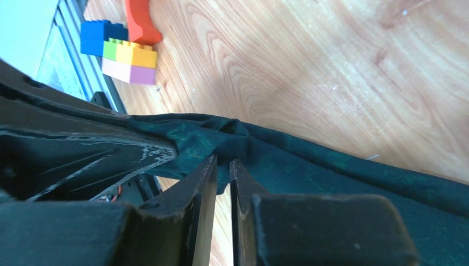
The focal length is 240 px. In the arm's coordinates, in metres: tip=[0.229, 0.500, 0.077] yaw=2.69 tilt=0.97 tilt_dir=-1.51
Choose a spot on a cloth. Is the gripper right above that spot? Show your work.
Cloth: at (295, 166)
Spot straight below the gripper: (252, 152)
Error right in the picture ≈ 0.030 m
Error up in the picture ≈ -0.009 m
Picture right, in the arm's axes = (cos(yaw), sin(yaw)) = (cos(2.69), sin(2.69)) = (-0.900, 0.436)
Picture up, in the arm's axes = (-sin(yaw), cos(yaw)) = (-0.436, -0.900)
Move = error right · picture right + error up · picture up = 0.030 · (-0.900, 0.436) + (-0.009) · (-0.436, -0.900) = (-0.023, 0.021) m
New position = tip + move = (0.229, 0.500) + (-0.023, 0.021) = (0.206, 0.521) m
Length of the move = √((-0.023)² + 0.021²) = 0.031 m
Lined up (within 0.02 m)? 0.031 ≥ 0.02, so no
